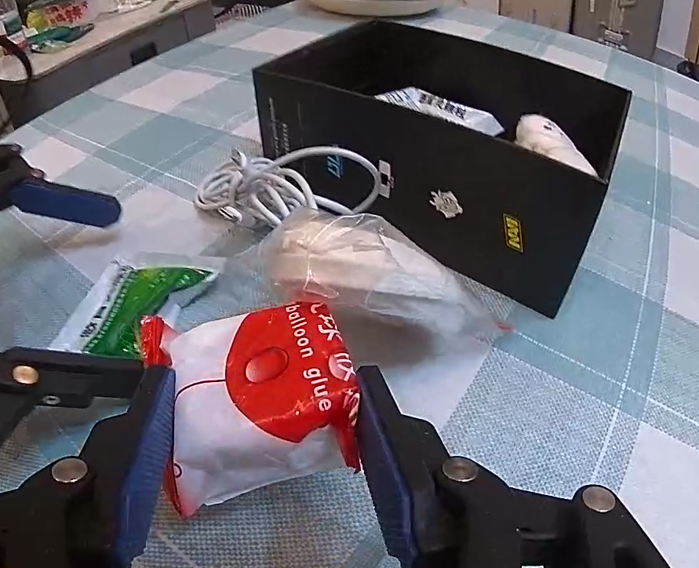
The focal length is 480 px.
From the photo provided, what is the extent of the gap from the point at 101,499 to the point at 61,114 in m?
0.422

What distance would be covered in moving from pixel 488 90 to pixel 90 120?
0.319m

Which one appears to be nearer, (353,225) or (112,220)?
(353,225)

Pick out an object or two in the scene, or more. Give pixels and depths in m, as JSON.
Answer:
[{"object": "open black box", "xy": [445, 158], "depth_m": 0.193}]

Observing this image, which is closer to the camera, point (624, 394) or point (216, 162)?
point (624, 394)

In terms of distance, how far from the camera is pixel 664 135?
0.345m

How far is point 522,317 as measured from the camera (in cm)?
21.0

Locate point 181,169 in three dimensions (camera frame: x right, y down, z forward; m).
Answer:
(-0.107, -0.074, 0.292)

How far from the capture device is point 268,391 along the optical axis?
11.6 centimetres

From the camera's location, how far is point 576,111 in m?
0.248

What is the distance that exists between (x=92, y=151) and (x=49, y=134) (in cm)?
7.5

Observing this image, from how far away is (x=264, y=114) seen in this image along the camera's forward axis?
240 mm

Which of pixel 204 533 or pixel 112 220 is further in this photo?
pixel 112 220

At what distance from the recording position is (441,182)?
0.664 feet

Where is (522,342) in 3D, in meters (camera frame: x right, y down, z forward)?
(0.076, 0.026, 0.200)

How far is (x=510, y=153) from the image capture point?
0.572 feet

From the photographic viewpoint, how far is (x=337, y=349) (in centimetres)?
12.3

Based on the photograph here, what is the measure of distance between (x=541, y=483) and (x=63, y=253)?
0.848 feet
